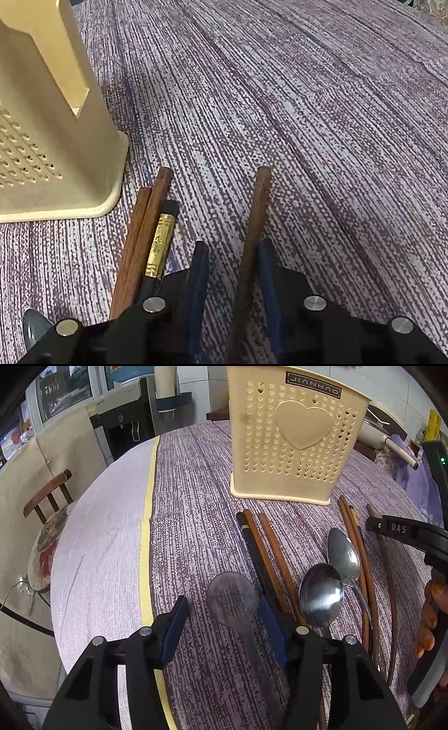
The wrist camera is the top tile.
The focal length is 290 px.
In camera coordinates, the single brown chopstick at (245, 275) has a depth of twelve centimetres.
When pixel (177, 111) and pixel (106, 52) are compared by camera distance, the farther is pixel (106, 52).
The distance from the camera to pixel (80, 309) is twelve centimetres.
